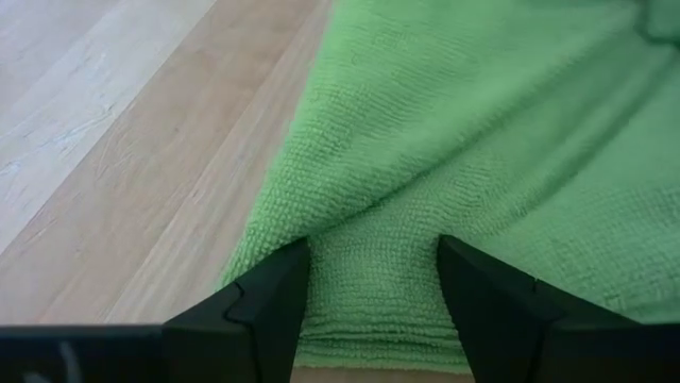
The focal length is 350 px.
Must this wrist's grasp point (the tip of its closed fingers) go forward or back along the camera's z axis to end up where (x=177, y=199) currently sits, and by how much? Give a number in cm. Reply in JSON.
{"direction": "forward", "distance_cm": 1.9}

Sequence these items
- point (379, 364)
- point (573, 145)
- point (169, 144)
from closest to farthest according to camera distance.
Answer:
point (379, 364) → point (573, 145) → point (169, 144)

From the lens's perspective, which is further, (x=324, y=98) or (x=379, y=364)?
(x=324, y=98)

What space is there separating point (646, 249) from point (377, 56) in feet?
0.35

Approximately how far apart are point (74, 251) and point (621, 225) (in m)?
0.18

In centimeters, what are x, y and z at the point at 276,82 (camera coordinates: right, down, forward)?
(-2.9, -4.8, 14.9)

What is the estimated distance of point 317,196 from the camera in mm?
104

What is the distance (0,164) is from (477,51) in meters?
0.20

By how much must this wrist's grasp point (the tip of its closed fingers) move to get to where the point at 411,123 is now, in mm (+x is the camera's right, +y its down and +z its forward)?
(14, -43, 9)

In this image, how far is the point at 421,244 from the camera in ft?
0.34

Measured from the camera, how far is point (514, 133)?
12.0 centimetres

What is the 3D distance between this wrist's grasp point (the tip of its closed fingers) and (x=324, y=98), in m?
0.06

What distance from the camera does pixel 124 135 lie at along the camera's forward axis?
14.1cm

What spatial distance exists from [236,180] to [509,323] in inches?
4.00

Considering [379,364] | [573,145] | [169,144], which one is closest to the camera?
[379,364]

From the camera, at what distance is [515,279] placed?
75mm

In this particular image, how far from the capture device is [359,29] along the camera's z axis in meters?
0.13

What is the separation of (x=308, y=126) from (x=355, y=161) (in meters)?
0.02

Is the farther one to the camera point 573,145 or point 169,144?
point 169,144

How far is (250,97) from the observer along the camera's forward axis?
14.6cm

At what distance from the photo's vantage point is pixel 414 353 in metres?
0.10

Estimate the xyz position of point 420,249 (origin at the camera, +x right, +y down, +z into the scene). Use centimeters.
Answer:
(2.3, 1.6, 10.3)

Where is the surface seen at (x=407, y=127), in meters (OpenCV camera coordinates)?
(0.022, -0.023, 0.118)

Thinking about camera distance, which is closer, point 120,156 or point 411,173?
point 411,173

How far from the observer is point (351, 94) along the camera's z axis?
12.0 cm

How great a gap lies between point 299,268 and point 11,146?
0.14m

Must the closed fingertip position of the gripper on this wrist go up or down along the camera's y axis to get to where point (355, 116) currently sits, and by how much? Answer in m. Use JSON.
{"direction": "up", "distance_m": 0.045}
